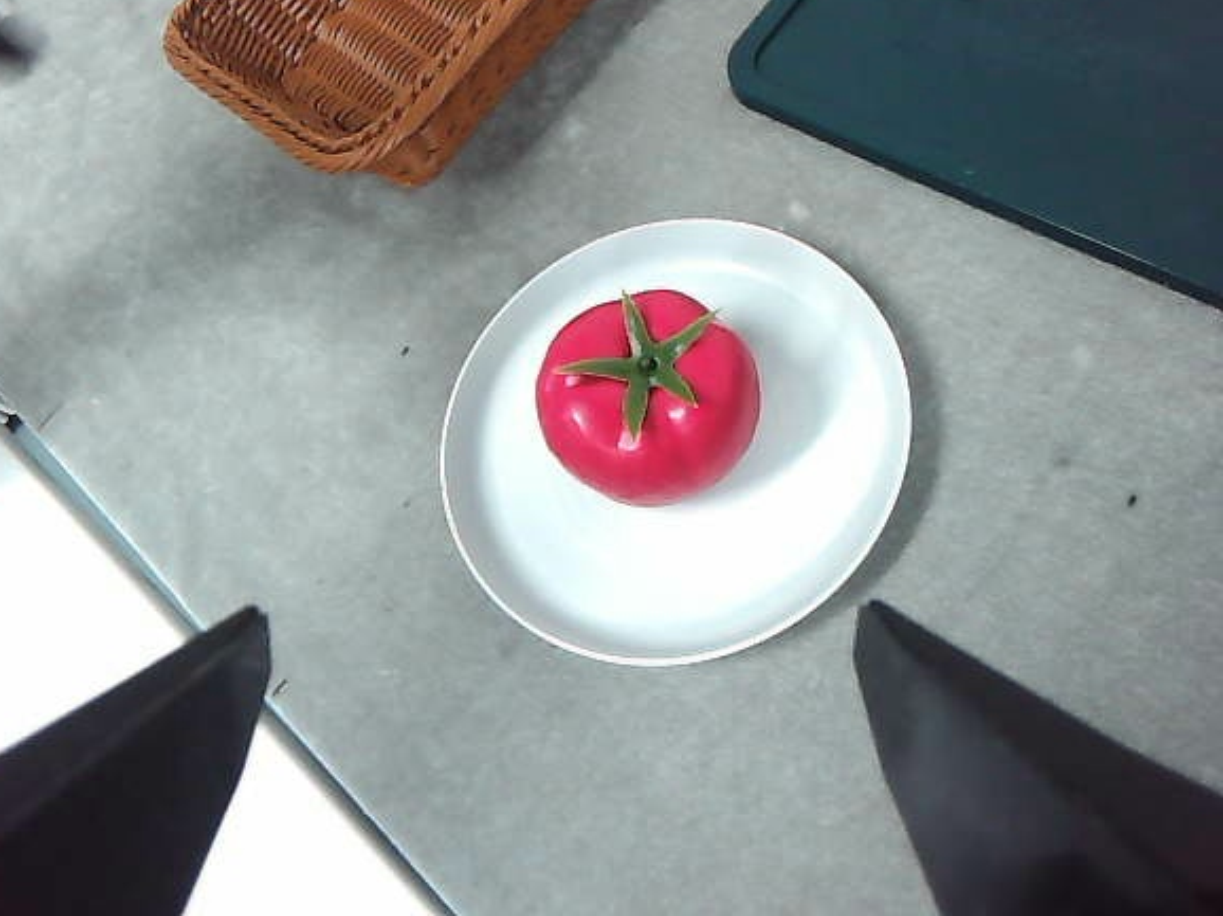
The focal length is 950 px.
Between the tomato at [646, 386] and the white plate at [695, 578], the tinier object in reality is the tomato.
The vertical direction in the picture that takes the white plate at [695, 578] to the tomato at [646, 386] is up.
